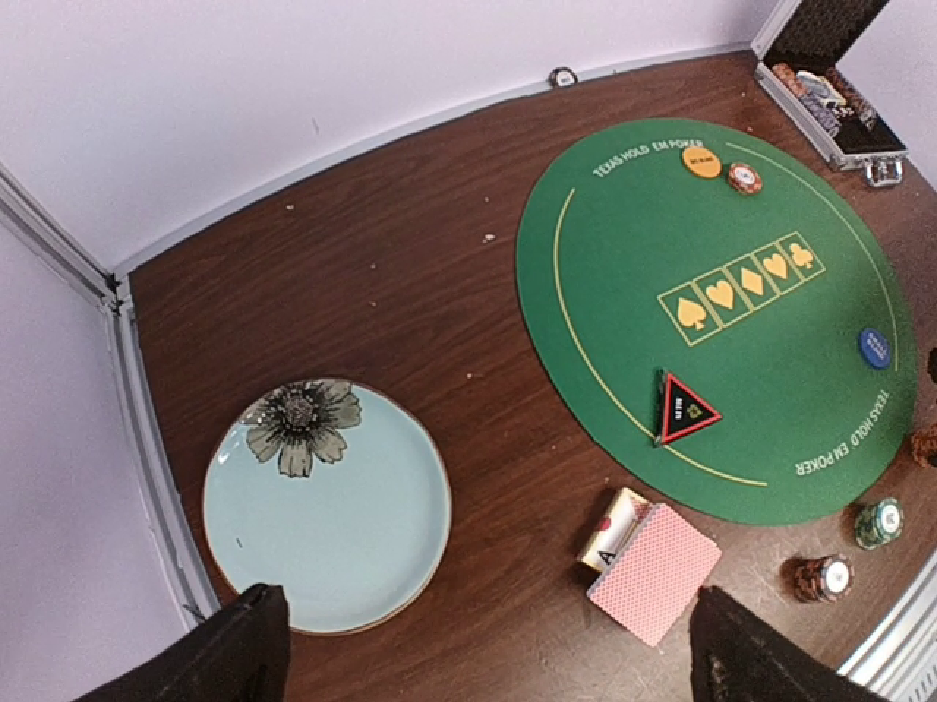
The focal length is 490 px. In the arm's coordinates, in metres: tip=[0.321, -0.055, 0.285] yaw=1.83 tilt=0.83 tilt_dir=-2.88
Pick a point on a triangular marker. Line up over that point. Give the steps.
Triangular marker: at (688, 413)
Spot straight below the gripper: (486, 583)
Offset right in the image ~ 0.168 m
Offset up in the image ~ 0.130 m
Image right, in the arm's axes = (cos(yaw), sin(yaw)) = (cos(1.83), sin(1.83)) = (-0.256, 0.967)
Image up, in the arm's axes = (-sin(yaw), cos(yaw)) = (-0.967, -0.256)
Move = offset right * image right + offset up * image up = 0.168 * (-0.256, 0.967) + 0.130 * (-0.967, -0.256) = (-0.169, 0.129) m
Target = tip + move = (0.321, -0.055) + (-0.169, 0.129) = (0.152, 0.074) m
Length of the move = sqrt((-0.169)**2 + 0.129**2) = 0.213 m
Lined up before moving (within 0.02 m)? 0.213 >= 0.02, so no
